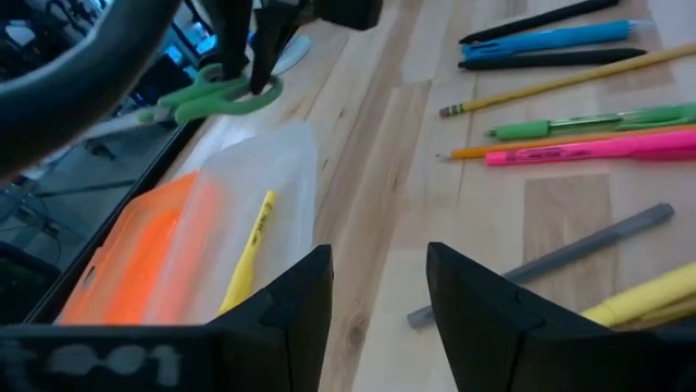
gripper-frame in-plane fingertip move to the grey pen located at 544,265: right: 9.7 centimeters, down: 4.5 centimeters
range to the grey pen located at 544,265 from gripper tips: 13.0 centimeters
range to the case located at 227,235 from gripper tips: 26.5 centimeters
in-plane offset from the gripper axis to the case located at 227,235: left: 13.0 centimeters, down: 9.4 centimeters
